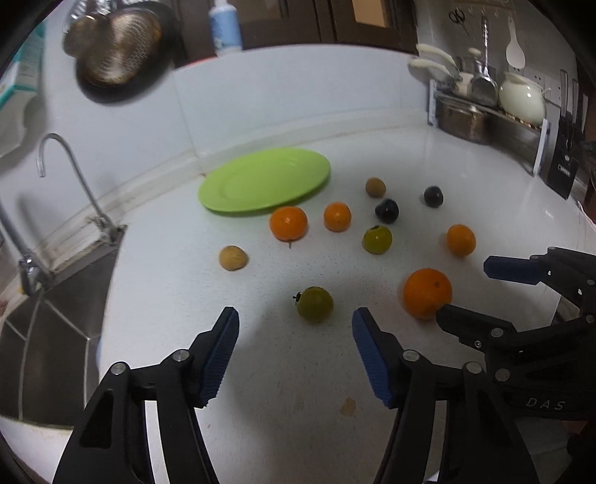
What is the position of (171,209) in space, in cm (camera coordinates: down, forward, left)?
(-7.7, 36.1, 22.0)

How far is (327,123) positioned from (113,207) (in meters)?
0.529

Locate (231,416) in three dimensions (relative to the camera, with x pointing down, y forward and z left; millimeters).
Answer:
(116, 127, 45)

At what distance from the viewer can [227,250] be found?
0.220 m

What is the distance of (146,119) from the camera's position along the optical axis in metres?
0.322

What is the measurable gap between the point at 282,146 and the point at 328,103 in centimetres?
16.0

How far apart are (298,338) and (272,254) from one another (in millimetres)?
99

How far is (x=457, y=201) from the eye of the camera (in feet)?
0.872

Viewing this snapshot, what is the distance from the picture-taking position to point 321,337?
16.6cm

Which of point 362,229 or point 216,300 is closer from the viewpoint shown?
point 216,300

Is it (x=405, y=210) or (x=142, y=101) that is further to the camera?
(x=142, y=101)

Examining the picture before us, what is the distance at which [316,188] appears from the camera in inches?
12.88

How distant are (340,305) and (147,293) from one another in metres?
0.212

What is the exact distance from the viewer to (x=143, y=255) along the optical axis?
0.276m

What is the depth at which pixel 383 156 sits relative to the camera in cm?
39.4

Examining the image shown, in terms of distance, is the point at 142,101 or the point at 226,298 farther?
the point at 142,101

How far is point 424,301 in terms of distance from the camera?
14.3 centimetres

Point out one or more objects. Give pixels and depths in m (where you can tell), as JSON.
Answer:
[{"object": "empty green plate", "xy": [265, 179], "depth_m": 0.365}, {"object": "green fruit", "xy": [315, 303], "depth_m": 0.164}, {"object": "dish rack", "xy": [484, 112]}, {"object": "metal strainer", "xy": [116, 48]}, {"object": "white counter", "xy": [283, 372], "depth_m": 0.149}, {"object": "steel sink", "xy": [48, 335]}]
